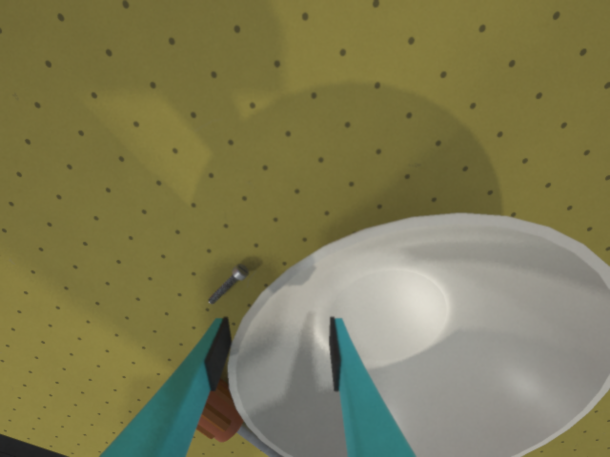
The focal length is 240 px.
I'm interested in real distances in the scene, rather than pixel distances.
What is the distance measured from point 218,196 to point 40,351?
15.6cm

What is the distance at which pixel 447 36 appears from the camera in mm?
80

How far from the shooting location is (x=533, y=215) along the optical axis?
4.10 inches

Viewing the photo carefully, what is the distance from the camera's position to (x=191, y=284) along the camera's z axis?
0.399 ft

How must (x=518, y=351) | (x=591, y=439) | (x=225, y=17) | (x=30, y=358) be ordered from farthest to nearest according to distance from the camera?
(x=591, y=439) → (x=30, y=358) → (x=518, y=351) → (x=225, y=17)

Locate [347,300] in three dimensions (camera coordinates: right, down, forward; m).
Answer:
(0.021, 0.036, 0.119)

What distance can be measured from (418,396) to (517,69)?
0.16 metres

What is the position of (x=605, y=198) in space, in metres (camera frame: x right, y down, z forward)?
(0.128, -0.013, 0.101)

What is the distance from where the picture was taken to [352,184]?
0.328 ft

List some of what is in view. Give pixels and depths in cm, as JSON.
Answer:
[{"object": "screwdriver", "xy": [227, 420], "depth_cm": 13.4}, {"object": "bowl", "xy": [432, 337], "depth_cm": 12.8}, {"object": "bolt", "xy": [237, 274], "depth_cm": 11.0}]

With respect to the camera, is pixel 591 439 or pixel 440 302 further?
pixel 591 439

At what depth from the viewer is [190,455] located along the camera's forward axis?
18.6cm

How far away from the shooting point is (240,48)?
0.269ft

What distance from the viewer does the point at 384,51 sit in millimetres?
82

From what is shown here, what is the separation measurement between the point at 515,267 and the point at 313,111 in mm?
97

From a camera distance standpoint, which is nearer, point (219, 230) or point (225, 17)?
point (225, 17)

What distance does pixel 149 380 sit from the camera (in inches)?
5.97

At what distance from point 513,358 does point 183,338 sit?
0.557ft
